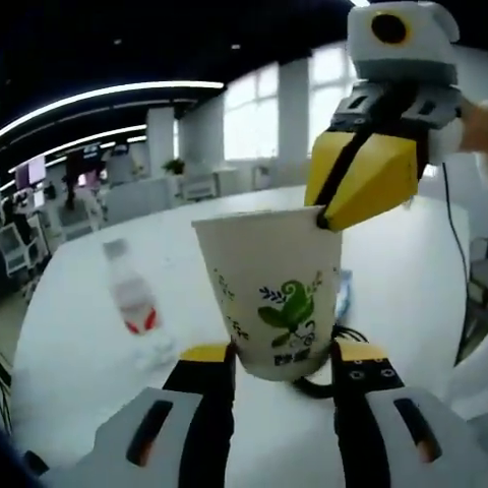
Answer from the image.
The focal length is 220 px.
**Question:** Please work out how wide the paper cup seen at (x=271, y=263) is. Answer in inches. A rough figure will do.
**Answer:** 2

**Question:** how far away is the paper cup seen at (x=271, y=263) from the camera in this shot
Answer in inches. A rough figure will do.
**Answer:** 3

